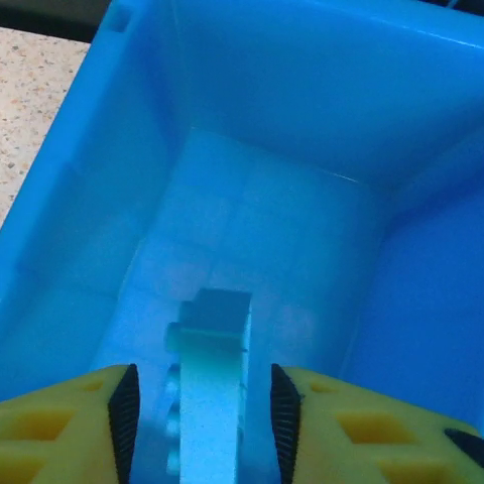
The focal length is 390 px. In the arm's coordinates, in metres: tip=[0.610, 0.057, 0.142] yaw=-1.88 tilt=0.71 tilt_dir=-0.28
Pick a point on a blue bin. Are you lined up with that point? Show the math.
Blue bin: pixel (69, 192)
Where the gripper would land if lowered vertically: (210, 359)
Gap right in the picture ~ -0.045 m
Gap up in the picture ~ 0.057 m
Picture right, in the arm's axes = (cos(yaw), sin(yaw)) = (cos(-1.88), sin(-1.88)) = (-0.304, -0.953)
Picture up, in the arm's axes = (-sin(yaw), cos(yaw)) = (0.953, -0.304)
Move = gap right * picture right + gap up * picture up = -0.045 * (-0.304, -0.953) + 0.057 * (0.953, -0.304) = (0.068, 0.026) m
Target = tip + move = (0.610, 0.057) + (0.068, 0.026) = (0.678, 0.083) m
Distance to move = sqrt(0.068**2 + 0.026**2) = 0.073 m
Lined up (within 0.02 m)? 0.073 >= 0.02, so no
